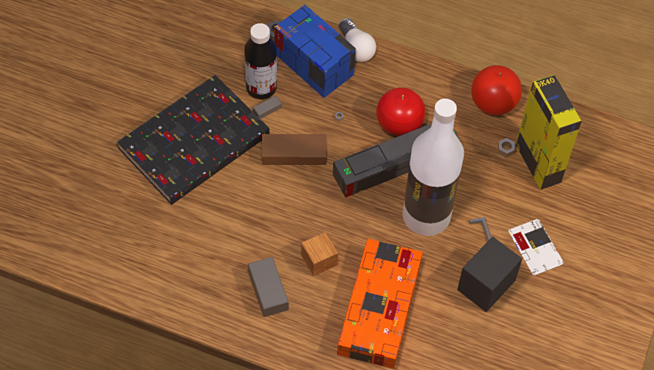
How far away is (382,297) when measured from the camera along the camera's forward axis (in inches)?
81.69

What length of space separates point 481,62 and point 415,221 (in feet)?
4.304

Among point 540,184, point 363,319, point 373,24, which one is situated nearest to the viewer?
point 363,319

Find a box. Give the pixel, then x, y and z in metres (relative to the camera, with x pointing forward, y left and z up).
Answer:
[379, 304], at (2.069, -0.078, -0.176)

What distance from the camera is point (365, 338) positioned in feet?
6.692

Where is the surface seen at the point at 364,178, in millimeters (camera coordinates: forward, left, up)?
(2177, -58, 10)

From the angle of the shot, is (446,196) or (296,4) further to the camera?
(296,4)

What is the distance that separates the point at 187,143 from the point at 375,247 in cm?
35.2

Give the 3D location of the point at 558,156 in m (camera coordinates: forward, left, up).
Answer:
(2.144, -0.355, 0.043)

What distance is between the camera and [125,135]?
225.1 centimetres

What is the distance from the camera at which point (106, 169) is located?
2.217 m

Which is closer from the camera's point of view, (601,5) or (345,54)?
(345,54)

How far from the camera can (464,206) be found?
2.200 meters

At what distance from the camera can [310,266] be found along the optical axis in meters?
2.121

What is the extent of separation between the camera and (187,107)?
225.7 centimetres

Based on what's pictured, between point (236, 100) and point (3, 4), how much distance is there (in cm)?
45.2

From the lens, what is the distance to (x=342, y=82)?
2308 millimetres

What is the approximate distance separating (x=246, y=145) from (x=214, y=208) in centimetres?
11.7
